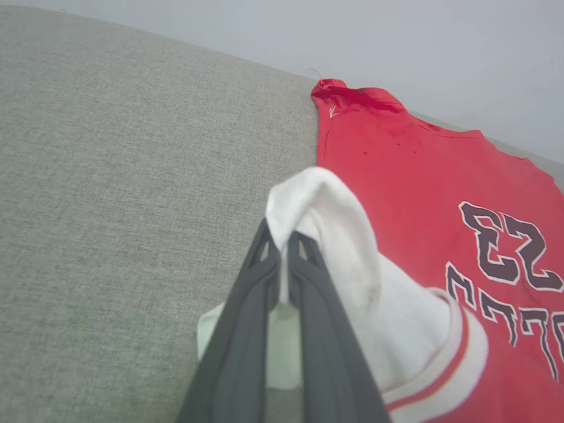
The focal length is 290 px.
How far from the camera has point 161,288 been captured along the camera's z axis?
0.488 feet

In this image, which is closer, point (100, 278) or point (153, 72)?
point (100, 278)

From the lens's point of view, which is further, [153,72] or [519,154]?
[519,154]

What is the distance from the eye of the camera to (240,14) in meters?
0.475

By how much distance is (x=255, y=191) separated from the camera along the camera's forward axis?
20.3cm

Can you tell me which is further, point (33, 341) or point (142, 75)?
point (142, 75)

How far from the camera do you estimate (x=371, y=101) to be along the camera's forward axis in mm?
320

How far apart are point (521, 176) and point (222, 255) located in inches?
15.53

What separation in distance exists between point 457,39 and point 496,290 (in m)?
0.497

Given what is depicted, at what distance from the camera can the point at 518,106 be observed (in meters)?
0.580

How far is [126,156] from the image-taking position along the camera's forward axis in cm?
19.3

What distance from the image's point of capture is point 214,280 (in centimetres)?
15.7

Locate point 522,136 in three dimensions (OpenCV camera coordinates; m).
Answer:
(0.565, -0.177, 0.633)

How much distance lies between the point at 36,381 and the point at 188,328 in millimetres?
61

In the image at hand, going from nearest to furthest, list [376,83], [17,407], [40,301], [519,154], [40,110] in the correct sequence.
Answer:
[17,407]
[40,301]
[40,110]
[519,154]
[376,83]

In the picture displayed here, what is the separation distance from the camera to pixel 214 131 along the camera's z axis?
0.768 ft

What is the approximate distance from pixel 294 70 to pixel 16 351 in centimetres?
54.7

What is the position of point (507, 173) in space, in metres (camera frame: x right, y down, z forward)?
(0.284, -0.048, 0.344)

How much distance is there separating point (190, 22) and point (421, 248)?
20.42 inches

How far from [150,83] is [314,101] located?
0.556ft

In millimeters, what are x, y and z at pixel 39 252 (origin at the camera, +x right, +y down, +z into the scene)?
(-120, 20, 143)

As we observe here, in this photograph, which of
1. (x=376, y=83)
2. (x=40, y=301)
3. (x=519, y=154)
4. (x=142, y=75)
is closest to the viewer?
(x=40, y=301)

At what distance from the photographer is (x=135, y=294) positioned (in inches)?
5.66
